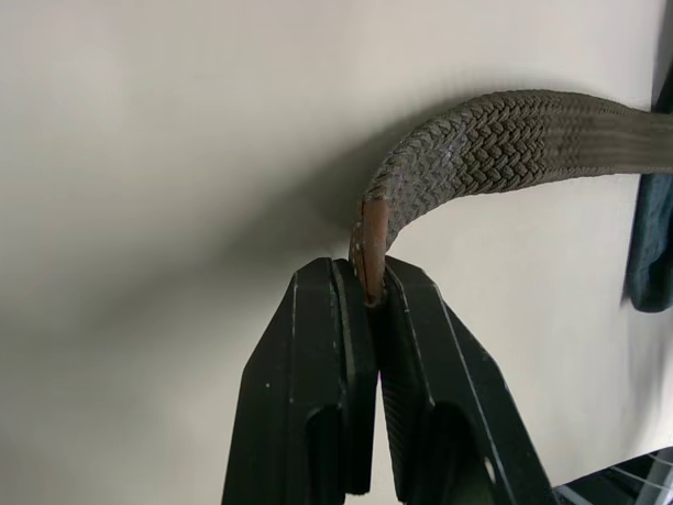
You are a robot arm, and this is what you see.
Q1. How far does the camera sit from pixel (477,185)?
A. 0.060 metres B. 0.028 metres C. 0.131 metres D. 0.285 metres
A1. C. 0.131 metres

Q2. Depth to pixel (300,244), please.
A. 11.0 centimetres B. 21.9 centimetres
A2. A. 11.0 centimetres

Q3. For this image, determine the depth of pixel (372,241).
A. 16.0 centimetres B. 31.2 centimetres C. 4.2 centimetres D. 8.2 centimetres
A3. D. 8.2 centimetres

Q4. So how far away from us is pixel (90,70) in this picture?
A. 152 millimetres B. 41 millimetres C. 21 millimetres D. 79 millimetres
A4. D. 79 millimetres

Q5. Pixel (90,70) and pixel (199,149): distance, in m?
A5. 0.023 metres

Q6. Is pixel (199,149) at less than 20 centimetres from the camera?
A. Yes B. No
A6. A. Yes

